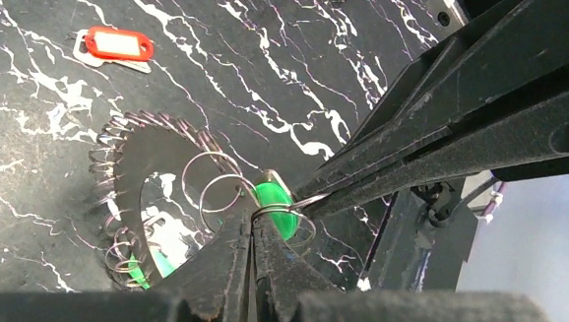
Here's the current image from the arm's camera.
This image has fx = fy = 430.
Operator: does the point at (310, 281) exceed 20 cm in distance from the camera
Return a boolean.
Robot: false
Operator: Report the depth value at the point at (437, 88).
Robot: It's roughly 12.1 cm from the lens.
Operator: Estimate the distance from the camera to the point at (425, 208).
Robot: Close to 47.0 cm.
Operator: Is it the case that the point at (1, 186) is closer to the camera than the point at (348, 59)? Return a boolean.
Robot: true
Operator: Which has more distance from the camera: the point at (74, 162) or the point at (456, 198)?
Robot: It would be the point at (456, 198).
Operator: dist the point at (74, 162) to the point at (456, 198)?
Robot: 41.2 cm or so.
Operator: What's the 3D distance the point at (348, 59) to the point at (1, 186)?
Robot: approx 33.9 cm
